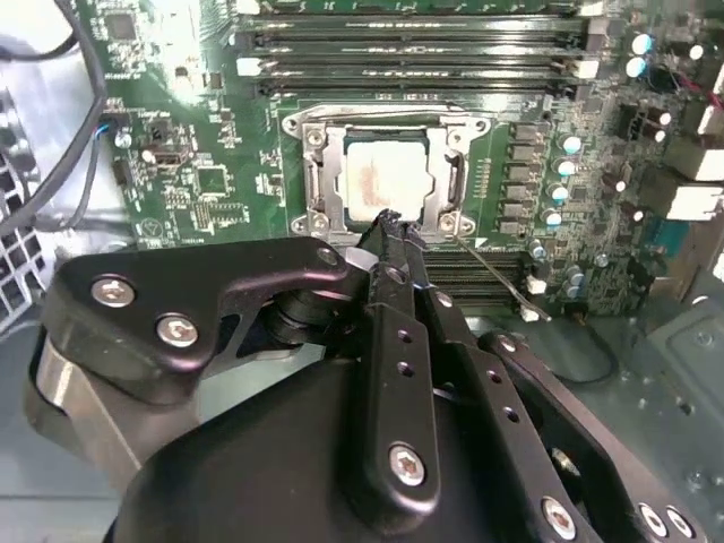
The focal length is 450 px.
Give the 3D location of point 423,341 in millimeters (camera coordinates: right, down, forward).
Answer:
(13, 15, 94)

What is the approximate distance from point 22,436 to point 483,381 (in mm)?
233

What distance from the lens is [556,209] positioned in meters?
0.245

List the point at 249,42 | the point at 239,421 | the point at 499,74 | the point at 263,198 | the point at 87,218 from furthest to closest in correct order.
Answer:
the point at 87,218 > the point at 263,198 > the point at 499,74 > the point at 249,42 > the point at 239,421

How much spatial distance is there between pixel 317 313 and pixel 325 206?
13.9cm

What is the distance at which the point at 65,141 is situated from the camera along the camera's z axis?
243mm

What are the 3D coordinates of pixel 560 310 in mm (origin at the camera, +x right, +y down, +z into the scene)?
(126, 26, 282)

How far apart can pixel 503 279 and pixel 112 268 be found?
22.8cm

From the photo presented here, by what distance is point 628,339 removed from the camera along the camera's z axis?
0.248 metres

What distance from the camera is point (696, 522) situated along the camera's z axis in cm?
8.1

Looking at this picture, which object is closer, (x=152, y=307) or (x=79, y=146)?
(x=152, y=307)

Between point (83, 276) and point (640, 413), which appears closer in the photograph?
point (83, 276)

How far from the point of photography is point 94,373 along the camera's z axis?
6.7cm

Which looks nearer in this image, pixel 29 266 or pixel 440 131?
pixel 440 131

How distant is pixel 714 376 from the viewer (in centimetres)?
19.4

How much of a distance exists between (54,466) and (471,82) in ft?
0.883

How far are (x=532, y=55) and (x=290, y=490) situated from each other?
0.211m

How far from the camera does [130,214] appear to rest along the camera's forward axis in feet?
0.822

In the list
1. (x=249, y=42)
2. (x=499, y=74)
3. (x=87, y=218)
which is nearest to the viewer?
(x=249, y=42)

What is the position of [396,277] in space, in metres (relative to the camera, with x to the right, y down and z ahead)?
(0.010, 0.002, 0.122)

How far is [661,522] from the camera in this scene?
0.077 m

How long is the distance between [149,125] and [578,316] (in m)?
0.262

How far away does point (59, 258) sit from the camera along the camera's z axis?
0.284 meters
